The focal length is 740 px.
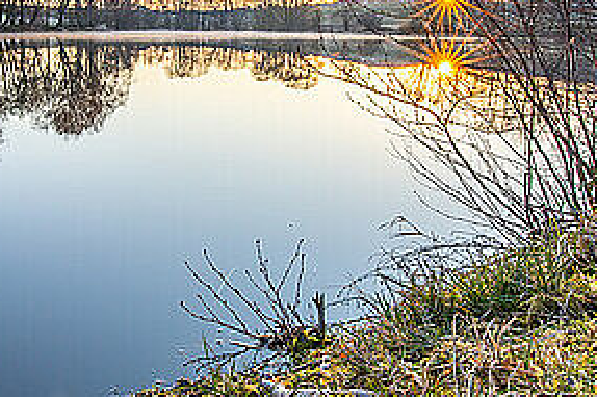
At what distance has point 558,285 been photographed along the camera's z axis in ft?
10.1

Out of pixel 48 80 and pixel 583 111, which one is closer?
pixel 583 111

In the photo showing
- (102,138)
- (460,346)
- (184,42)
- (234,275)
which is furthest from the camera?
(184,42)

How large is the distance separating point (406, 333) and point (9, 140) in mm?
10457

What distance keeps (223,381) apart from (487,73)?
2488 millimetres

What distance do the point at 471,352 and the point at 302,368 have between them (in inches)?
55.2

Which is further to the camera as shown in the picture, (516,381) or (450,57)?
(450,57)

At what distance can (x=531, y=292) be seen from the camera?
3139 millimetres

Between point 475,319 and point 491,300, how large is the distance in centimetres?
15

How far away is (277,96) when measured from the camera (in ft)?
61.5

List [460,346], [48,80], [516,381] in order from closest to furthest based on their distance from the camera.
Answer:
[516,381] < [460,346] < [48,80]

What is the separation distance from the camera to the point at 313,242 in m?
6.59

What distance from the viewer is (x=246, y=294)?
536 cm

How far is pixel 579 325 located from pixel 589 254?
0.96 meters

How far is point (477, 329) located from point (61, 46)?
44.5 m

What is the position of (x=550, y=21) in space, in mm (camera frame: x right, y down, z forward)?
(1458, -1051, 4614)

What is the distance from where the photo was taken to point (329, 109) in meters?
16.5

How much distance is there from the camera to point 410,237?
6.45m

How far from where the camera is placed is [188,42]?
5754 cm

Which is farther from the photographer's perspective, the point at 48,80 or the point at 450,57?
the point at 48,80

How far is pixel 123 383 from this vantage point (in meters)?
4.08

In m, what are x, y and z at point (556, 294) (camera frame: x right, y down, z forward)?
(0.96, 0.36, 3.04)

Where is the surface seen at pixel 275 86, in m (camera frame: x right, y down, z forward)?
(-0.70, -3.27, 21.42)
